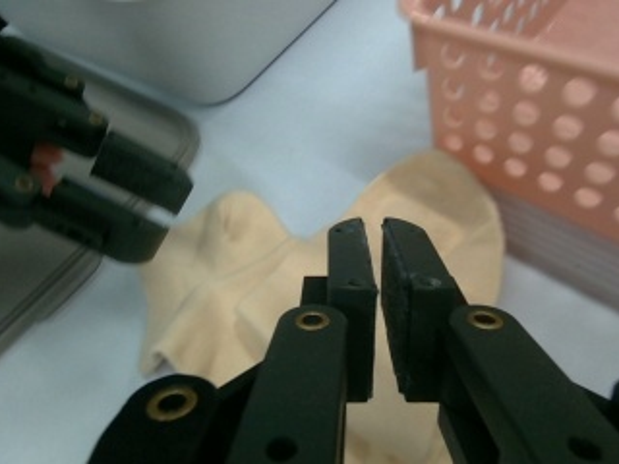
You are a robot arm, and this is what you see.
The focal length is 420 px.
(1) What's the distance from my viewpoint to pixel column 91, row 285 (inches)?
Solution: 8.9
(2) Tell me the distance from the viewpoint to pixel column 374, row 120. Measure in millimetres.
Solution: 239
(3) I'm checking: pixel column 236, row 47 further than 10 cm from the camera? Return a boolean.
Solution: True
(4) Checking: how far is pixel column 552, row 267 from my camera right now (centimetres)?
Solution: 16.7
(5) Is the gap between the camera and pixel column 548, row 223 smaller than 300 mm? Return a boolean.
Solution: True
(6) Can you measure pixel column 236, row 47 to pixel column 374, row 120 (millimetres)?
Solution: 97
